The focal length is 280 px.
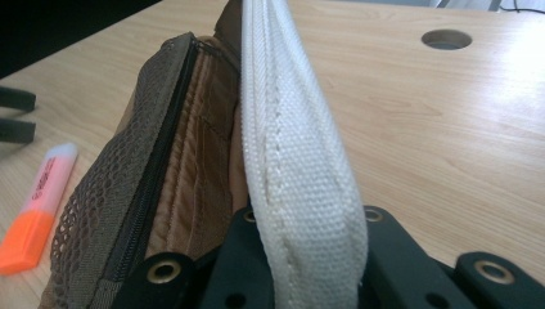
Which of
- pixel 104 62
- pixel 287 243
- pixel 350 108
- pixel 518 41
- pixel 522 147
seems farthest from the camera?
pixel 104 62

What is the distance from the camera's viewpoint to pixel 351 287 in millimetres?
62

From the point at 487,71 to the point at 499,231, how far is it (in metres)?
0.17

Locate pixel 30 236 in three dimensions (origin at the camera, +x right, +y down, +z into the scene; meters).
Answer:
(-0.171, 0.058, 0.196)

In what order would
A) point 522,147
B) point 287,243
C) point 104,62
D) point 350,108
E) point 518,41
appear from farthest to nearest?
point 104,62
point 518,41
point 350,108
point 522,147
point 287,243

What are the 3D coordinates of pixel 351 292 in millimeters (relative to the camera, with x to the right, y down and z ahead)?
(18, 31, 63)

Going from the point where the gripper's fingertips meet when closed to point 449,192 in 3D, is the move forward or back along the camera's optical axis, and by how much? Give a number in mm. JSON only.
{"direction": "forward", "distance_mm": 68}

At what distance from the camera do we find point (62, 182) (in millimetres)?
236

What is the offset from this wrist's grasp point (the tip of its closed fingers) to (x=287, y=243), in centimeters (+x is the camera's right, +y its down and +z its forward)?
(-0.5, 1.3, -5.0)

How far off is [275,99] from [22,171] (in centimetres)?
30.8

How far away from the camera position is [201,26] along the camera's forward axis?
0.46m

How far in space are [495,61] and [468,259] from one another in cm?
29.4

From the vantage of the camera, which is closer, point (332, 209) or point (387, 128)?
point (332, 209)

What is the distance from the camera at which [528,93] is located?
231 millimetres

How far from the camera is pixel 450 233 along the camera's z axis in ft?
0.53

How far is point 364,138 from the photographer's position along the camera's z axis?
0.23 m

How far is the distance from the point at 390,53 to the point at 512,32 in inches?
5.06

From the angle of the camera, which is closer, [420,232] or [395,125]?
[420,232]

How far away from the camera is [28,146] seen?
0.30m

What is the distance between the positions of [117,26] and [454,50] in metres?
0.56

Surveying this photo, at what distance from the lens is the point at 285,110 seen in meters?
0.07

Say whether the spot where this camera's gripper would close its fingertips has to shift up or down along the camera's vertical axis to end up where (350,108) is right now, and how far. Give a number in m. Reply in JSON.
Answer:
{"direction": "up", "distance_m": 0.048}

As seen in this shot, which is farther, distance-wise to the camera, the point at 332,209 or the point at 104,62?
the point at 104,62

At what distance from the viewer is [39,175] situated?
237 mm

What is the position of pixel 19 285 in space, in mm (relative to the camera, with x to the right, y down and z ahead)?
(-166, 86, 183)

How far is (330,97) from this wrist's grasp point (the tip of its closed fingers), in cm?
17.6

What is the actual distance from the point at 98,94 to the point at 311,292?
383 millimetres
